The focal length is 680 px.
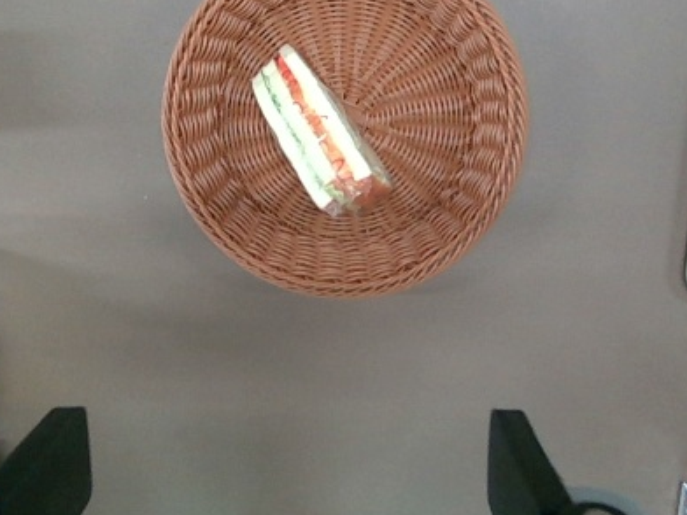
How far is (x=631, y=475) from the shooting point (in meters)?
0.686

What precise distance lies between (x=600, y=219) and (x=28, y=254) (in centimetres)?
52.7

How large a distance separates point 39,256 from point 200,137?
20.4cm

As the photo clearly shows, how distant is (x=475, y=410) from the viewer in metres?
0.670

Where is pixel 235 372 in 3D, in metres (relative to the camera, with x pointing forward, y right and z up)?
(0.665, -0.104, -0.109)

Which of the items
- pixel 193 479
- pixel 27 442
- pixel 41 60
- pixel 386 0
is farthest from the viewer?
pixel 193 479

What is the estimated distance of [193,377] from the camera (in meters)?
0.667

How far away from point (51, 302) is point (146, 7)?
0.289 metres

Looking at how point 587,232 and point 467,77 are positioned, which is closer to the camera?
point 467,77

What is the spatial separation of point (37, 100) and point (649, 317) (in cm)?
59.2

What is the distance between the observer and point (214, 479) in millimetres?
699

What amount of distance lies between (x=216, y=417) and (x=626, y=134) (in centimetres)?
46.6

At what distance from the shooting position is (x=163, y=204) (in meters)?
0.618

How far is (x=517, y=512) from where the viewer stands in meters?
0.127

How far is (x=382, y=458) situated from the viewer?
0.687 m

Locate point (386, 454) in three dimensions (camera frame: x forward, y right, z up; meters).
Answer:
(0.685, 0.042, -0.192)

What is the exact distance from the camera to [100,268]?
0.638 meters

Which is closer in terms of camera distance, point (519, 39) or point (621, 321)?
point (519, 39)

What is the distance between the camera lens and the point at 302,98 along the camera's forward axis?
1.685 feet

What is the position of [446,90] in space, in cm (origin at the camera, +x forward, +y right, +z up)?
(56.6, 8.7, 14.2)

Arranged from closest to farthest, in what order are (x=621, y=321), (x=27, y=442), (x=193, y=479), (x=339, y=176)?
(x=27, y=442) → (x=339, y=176) → (x=621, y=321) → (x=193, y=479)

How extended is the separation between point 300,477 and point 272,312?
0.176 metres

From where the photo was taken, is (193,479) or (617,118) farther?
(193,479)
